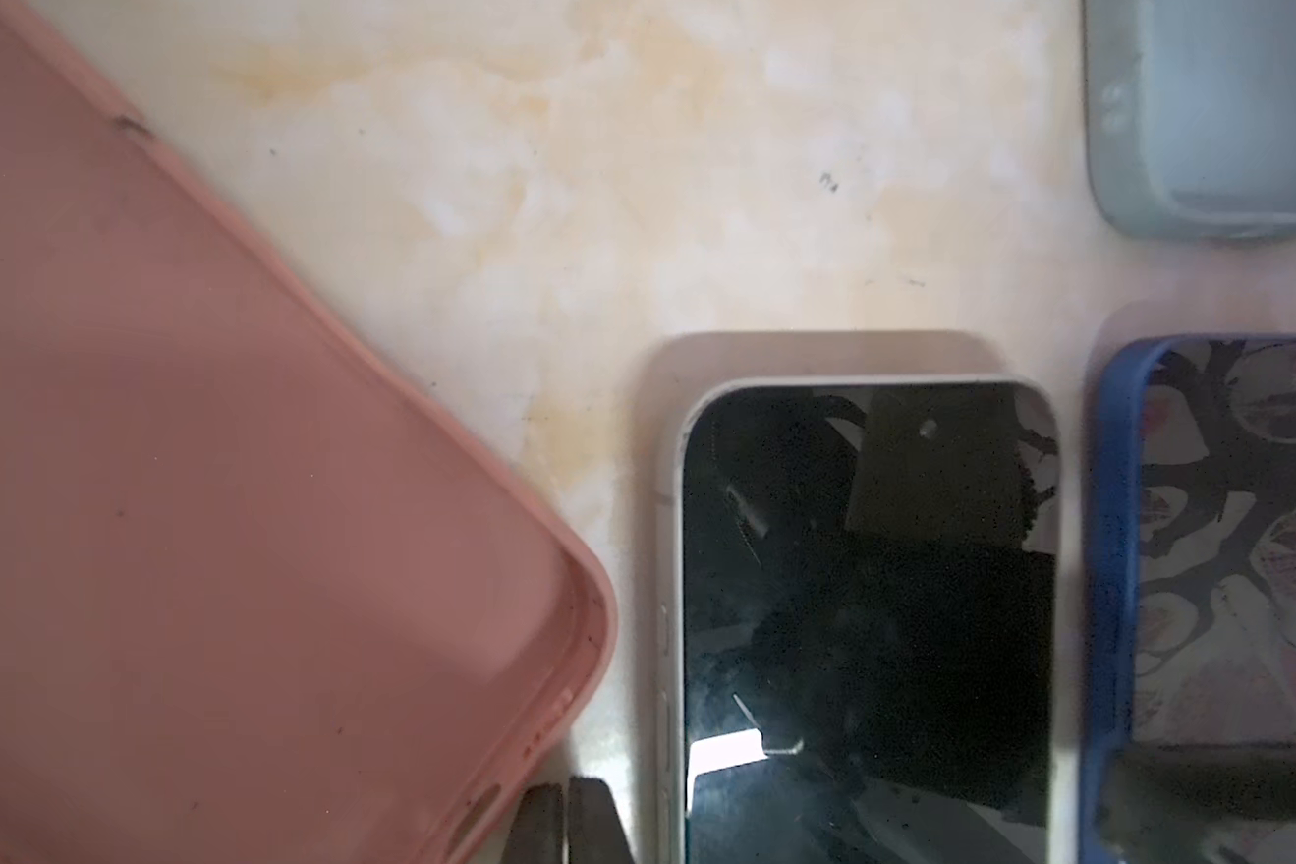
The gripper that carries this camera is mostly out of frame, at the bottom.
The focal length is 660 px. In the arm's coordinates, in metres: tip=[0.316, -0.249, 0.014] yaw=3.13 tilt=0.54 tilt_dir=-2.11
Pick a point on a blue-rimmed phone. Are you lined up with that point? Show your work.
Blue-rimmed phone: at (1261, 550)
Where the gripper would land: (551, 810)
Gap right in the image ≈ 0.146 m
Gap up in the image ≈ 0.031 m
Image right, in the arm's axes = (cos(yaw), sin(yaw)) = (cos(3.13), sin(3.13)) = (-1.000, 0.012)
Image up, in the arm's axes = (-sin(yaw), cos(yaw)) = (-0.012, -1.000)
Move = gap right × image right + gap up × image up = 0.146 × (-1.000, 0.012) + 0.031 × (-0.012, -1.000) = (-0.146, -0.029) m
Goal = tip + move = (0.316, -0.249) + (-0.146, -0.029) = (0.170, -0.278) m
Length of the move = √((-0.146)² + (-0.029)²) = 0.149 m
Lined up (within 0.02 m)? 0.149 ≥ 0.02, so no
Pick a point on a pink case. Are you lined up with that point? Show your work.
Pink case: at (68, 446)
Where the gripper would land: (551, 810)
Gap right in the image ≈ -0.061 m
Gap up in the image ≈ 0.052 m
Image right, in the arm's axes = (cos(yaw), sin(yaw)) = (cos(3.13), sin(3.13)) = (-1.000, 0.012)
Image up, in the arm's axes = (-sin(yaw), cos(yaw)) = (-0.012, -1.000)
Move = gap right × image right + gap up × image up = -0.061 × (-1.000, 0.012) + 0.052 × (-0.012, -1.000) = (0.060, -0.053) m
Goal = tip + move = (0.316, -0.249) + (0.060, -0.053) = (0.376, -0.302) m
Length of the move = √(0.060² + (-0.053)²) = 0.080 m
Lined up (within 0.02 m)? 0.080 ≥ 0.02, so no
